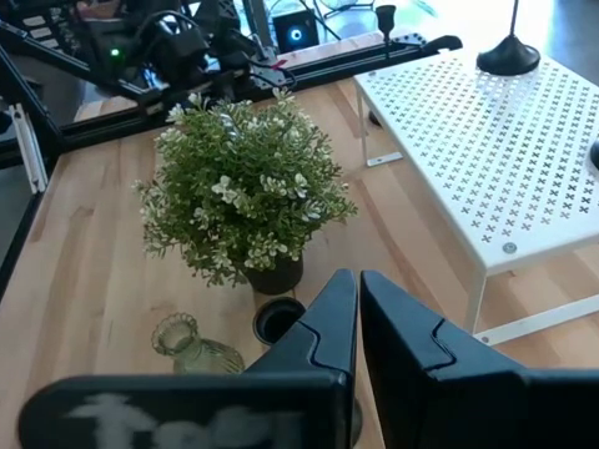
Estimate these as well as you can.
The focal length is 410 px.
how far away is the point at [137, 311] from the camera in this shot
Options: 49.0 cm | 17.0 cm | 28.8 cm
49.0 cm

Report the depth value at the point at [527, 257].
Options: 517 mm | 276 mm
276 mm

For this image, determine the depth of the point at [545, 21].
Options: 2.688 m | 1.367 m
2.688 m

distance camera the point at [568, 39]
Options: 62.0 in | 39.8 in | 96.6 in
96.6 in

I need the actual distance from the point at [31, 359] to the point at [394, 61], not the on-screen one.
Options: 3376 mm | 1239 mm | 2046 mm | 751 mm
751 mm

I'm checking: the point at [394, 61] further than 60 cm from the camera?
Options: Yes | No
Yes

